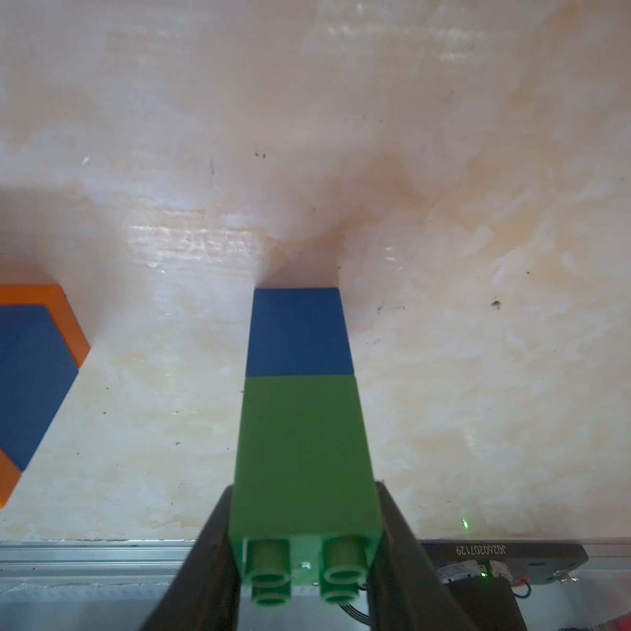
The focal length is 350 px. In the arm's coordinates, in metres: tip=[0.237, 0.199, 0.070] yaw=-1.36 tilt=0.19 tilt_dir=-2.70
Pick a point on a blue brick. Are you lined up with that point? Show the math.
Blue brick: pixel (299, 335)
Going straight down, the gripper lands at: (296, 337)
Offset right in the picture: about 0.000 m
Offset up in the picture: about 0.025 m
Picture right, in the arm's axes = (cos(yaw), sin(yaw)) = (cos(-1.36), sin(-1.36)) = (0.209, -0.978)
Picture up, in the arm's axes = (-sin(yaw), cos(yaw)) = (0.978, 0.209)
Move = offset right * picture right + offset up * picture up = 0.000 * (0.209, -0.978) + 0.025 * (0.978, 0.209) = (0.024, 0.005) m
New position = tip + move = (0.237, 0.199) + (0.024, 0.005) = (0.261, 0.204) m
Distance to move = sqrt(0.024^2 + 0.005^2) = 0.025 m
Lined up (within 0.02 m)? 0.025 >= 0.02, so no
